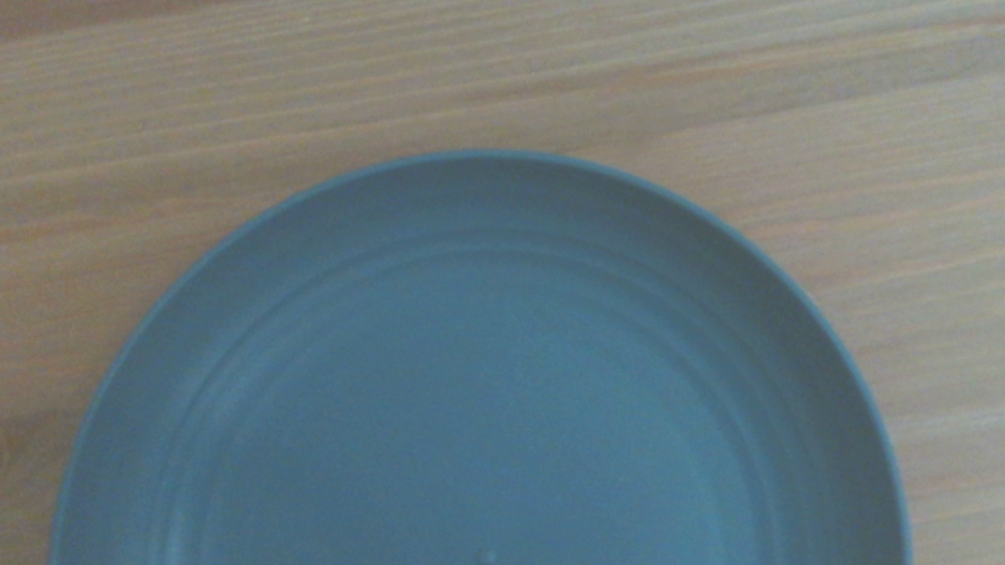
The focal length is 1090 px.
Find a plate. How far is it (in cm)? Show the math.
Location: (485, 476)
Opposite edges: (69, 467), (894, 467)
Span in pixels = 894 - 69 = 825 px
True span ≈ 20.7 cm
Distance from the camera = focal length × true span / span in pixels = 1090 × 20.7 / 825 = 27.3 cm
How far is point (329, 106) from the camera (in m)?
0.299
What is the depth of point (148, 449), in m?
0.282
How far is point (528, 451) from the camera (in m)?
0.287
